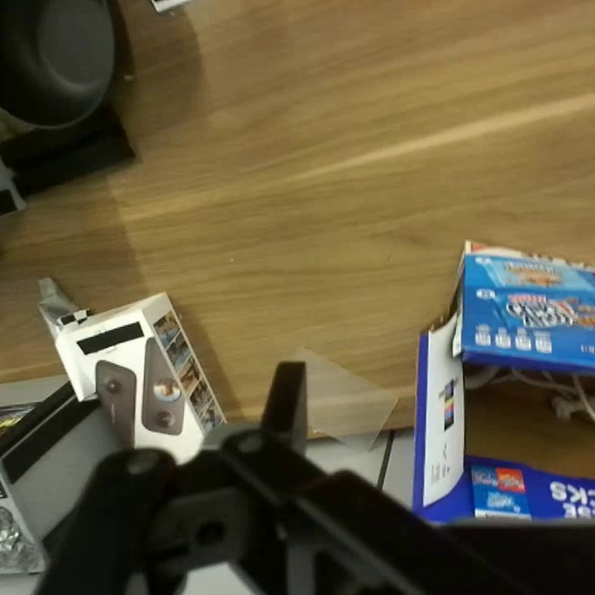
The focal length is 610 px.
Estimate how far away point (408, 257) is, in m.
0.652
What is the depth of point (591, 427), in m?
0.649
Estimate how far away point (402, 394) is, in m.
0.715
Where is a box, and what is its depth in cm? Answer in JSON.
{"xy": [127, 356], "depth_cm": 69.6}
